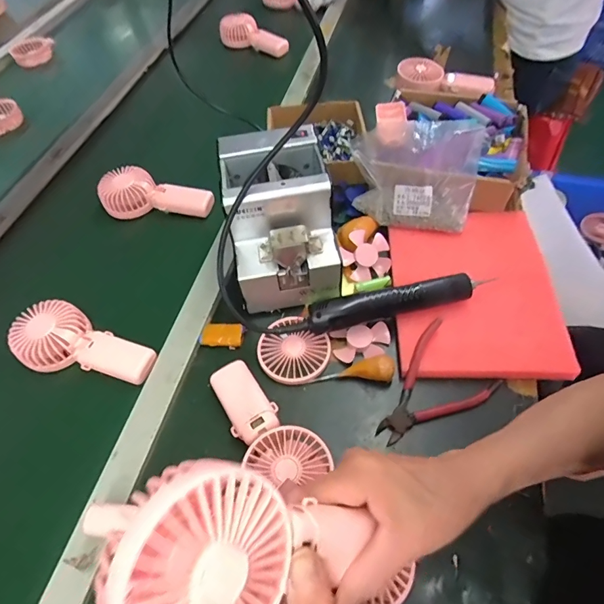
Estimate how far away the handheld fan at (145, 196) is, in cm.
66.9
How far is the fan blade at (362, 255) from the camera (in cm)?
56.8
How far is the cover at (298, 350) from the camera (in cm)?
50.2
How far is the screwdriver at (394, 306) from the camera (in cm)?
49.9
